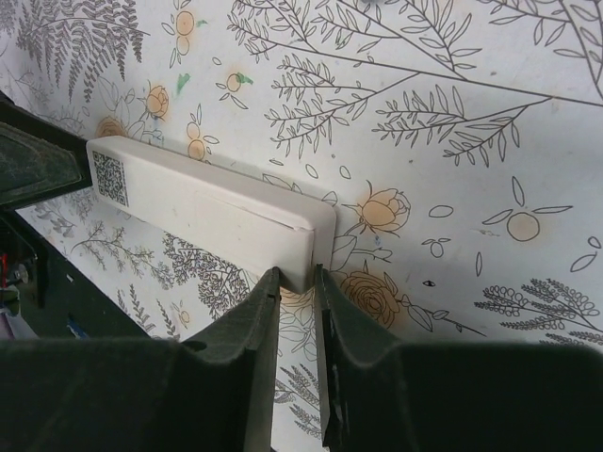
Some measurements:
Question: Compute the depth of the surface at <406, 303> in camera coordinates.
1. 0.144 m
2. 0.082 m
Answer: 1

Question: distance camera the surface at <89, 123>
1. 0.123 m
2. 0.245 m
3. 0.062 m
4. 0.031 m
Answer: 2

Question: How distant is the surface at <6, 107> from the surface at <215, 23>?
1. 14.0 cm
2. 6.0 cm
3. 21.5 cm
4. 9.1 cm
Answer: 1

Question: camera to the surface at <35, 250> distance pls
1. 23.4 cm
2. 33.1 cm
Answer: 2

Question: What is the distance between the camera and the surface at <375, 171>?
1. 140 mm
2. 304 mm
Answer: 1

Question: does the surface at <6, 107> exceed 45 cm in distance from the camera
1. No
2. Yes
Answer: 1

